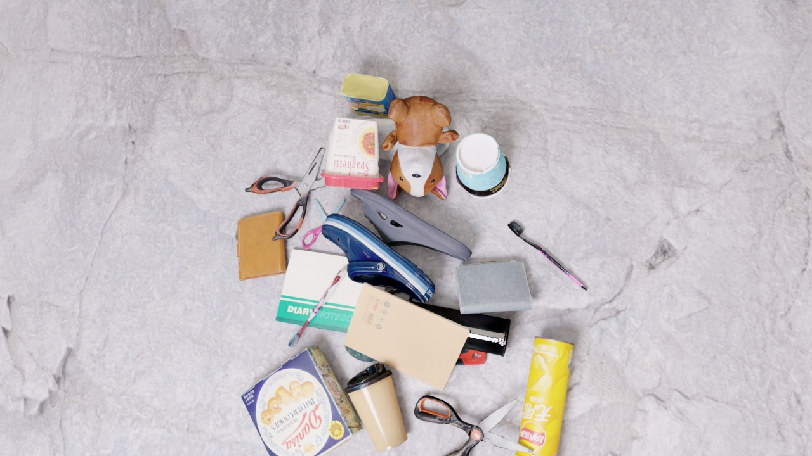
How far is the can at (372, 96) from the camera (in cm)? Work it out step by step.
Opposite edges: (342, 95), (395, 95)
Actual size across the line of sight ≈ 10.8 cm
Size in pixels = 395 - 342 = 53 px
Focal length ≈ 580 px
Depth = focal length * actual size / size in pixels = 580 * 10.8 / 53 = 118.2 cm
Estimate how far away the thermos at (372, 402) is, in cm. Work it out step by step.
Opposite edges: (361, 371), (399, 445)
Actual size across the line of sight ≈ 15.2 cm
Size in pixels = sqrt((399 - 361)^2 + (445 - 371)^2) = 83 px
Depth = focal length * actual size / size in pixels = 580 * 15.2 / 83 = 106.2 cm
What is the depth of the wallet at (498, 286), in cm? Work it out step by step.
Opposite edges: (458, 287), (529, 287)
Actual size across the line of sight ≈ 13.2 cm
Size in pixels = 529 - 458 = 71 px
Depth = focal length * actual size / size in pixels = 580 * 13.2 / 71 = 107.8 cm
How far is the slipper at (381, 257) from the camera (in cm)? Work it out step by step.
Opposite edges: (323, 223), (427, 301)
Actual size across the line of sight ≈ 24.3 cm
Size in pixels = sqrt((427 - 323)^2 + (301 - 223)^2) = 130 px
Depth = focal length * actual size / size in pixels = 580 * 24.3 / 130 = 108.4 cm
